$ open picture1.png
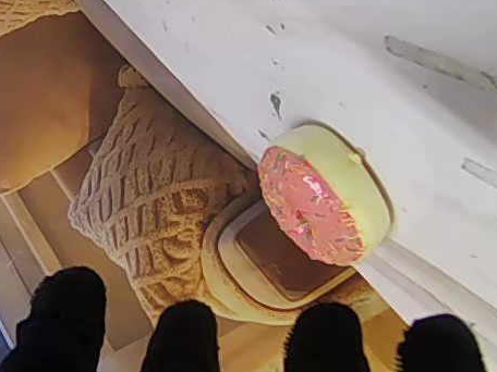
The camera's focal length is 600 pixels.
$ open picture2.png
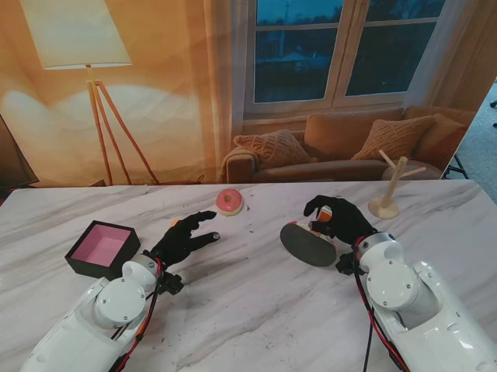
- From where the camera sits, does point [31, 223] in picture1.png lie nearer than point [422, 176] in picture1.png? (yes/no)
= No
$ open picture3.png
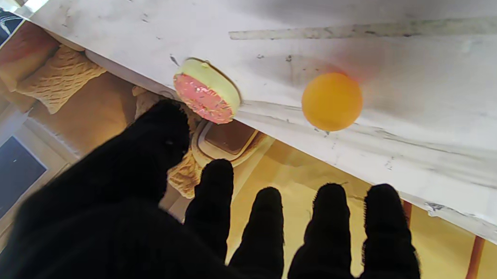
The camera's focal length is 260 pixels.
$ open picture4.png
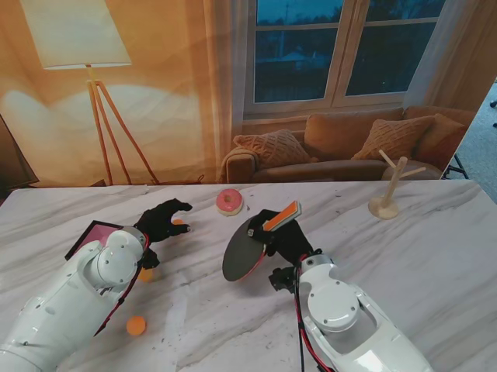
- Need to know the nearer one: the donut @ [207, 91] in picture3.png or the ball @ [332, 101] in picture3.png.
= ball
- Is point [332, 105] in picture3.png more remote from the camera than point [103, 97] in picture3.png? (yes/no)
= No
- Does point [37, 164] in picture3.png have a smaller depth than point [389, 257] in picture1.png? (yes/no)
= No
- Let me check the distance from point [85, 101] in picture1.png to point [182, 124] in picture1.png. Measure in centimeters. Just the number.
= 11.9
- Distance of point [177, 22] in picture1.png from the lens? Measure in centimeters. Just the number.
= 42.3
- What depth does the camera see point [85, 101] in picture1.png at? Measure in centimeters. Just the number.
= 65.5
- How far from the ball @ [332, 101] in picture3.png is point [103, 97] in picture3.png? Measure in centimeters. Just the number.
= 62.8
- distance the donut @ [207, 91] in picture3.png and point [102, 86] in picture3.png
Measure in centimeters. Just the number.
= 51.8
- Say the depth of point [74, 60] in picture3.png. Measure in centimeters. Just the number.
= 72.4
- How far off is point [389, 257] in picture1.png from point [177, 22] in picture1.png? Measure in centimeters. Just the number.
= 21.0
